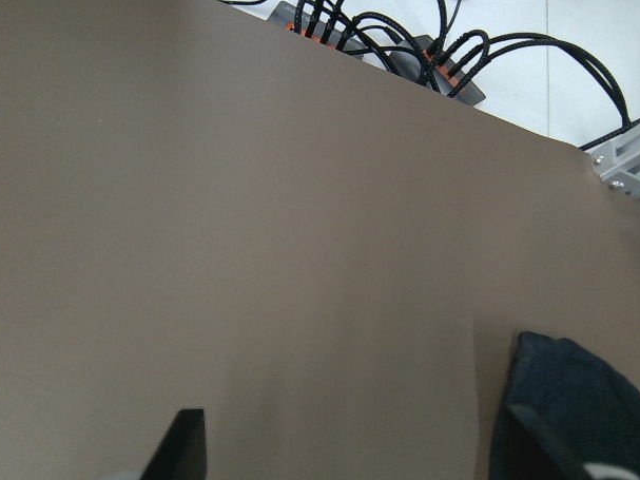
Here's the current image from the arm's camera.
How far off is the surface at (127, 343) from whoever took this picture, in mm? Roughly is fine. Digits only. 249
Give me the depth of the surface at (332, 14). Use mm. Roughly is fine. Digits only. 418
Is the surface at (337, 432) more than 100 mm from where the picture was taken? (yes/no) Yes.
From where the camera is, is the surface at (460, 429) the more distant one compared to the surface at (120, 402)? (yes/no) Yes.
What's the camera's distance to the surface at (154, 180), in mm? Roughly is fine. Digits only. 290
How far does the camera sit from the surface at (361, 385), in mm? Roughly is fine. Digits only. 281
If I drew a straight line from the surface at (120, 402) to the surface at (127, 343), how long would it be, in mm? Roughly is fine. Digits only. 29
